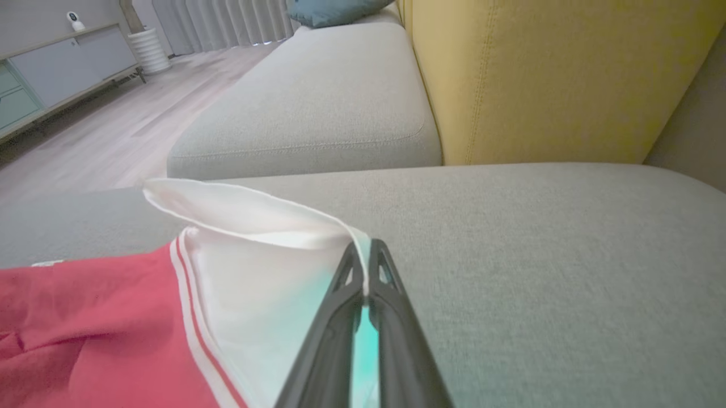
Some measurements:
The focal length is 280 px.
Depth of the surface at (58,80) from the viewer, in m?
1.78 m

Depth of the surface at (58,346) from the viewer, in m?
0.17 m

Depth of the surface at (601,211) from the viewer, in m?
0.26 m

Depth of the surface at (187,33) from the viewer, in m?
3.16 m

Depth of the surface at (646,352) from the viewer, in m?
0.16 m

